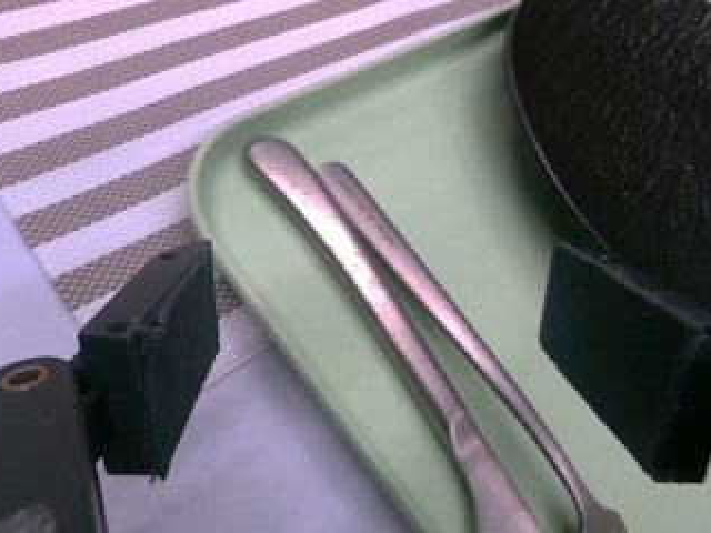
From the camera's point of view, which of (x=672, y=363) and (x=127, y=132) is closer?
(x=672, y=363)

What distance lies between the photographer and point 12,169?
0.139 metres

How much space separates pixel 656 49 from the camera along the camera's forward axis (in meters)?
0.245

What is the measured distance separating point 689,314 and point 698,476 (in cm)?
2.5

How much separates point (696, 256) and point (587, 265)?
0.455 ft

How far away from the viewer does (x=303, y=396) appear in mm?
135

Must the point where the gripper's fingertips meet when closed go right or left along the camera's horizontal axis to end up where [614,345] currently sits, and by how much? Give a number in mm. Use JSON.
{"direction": "right", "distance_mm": 39}

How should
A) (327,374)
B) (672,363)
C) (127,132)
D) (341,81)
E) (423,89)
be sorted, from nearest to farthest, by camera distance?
(672,363)
(327,374)
(127,132)
(341,81)
(423,89)

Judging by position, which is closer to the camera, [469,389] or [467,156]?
[469,389]

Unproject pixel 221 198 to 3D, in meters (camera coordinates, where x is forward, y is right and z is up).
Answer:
(0.152, -0.043, 0.022)

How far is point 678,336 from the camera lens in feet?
0.233

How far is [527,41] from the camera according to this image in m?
0.204

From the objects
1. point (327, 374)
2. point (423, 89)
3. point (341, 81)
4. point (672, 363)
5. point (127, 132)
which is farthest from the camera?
point (423, 89)

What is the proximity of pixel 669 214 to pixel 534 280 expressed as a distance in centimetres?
7.4

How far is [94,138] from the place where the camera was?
152mm

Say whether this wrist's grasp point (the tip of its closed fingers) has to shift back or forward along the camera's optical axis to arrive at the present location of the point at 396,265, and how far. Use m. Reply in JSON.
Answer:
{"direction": "forward", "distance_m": 0.046}

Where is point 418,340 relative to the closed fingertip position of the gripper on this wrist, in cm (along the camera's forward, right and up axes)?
(3.4, 1.5, -1.6)

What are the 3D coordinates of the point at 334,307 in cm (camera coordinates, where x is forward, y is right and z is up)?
(14.6, -0.7, -1.2)

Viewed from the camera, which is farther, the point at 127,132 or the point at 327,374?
the point at 127,132

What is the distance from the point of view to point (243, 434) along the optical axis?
12.6cm

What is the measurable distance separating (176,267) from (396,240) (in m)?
0.092

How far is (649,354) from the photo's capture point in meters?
0.076

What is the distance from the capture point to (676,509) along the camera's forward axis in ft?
0.497

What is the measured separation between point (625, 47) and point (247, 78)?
0.604ft

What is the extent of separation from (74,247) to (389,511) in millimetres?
115

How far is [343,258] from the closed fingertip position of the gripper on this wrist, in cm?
4.0

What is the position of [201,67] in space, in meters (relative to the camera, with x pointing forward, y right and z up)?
(0.178, -0.058, 0.075)
